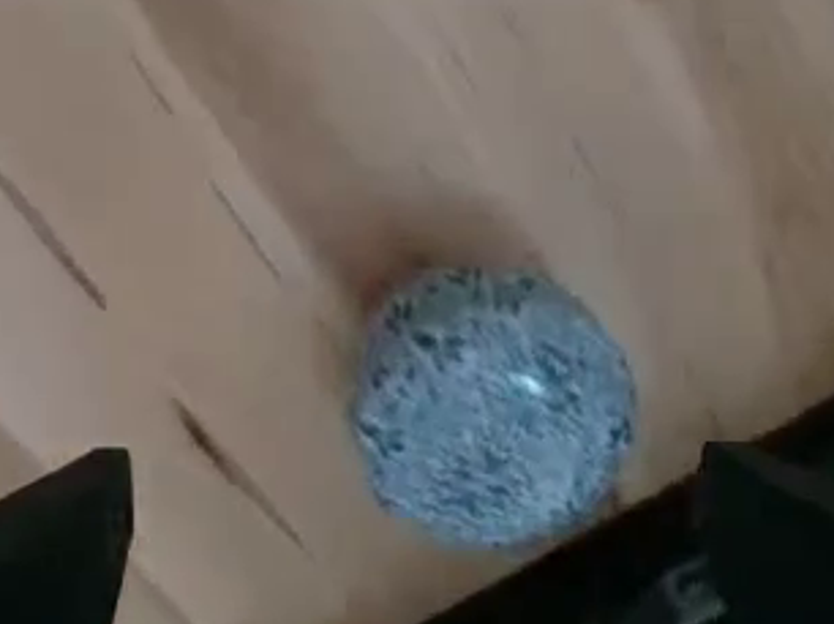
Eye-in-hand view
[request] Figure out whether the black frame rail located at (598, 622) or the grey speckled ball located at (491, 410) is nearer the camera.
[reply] The grey speckled ball.
